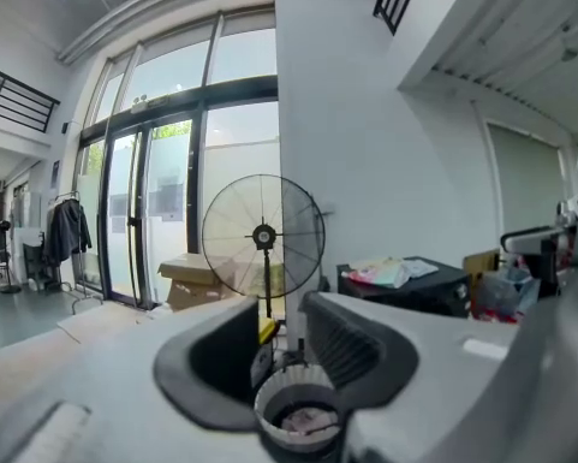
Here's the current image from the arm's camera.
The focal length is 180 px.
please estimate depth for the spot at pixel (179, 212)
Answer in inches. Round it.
71 inches

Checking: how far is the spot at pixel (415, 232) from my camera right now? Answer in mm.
1415 millimetres

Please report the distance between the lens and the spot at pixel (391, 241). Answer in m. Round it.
1.43 metres

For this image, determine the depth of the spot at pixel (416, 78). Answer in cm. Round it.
114 centimetres

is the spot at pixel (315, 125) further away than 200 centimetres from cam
no

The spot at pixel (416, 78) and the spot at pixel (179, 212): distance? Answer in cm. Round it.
277 centimetres

